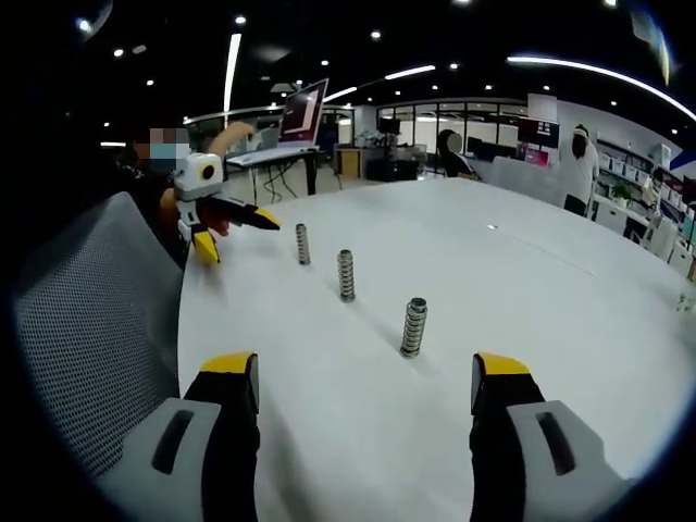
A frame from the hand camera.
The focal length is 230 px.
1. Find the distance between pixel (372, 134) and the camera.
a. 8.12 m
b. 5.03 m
b
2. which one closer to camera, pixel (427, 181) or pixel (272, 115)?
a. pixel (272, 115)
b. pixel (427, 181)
b
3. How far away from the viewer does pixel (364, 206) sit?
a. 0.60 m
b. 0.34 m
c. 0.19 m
a
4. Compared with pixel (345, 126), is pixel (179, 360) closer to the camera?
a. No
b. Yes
b
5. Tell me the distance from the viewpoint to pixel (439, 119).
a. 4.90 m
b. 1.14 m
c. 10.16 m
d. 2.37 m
a
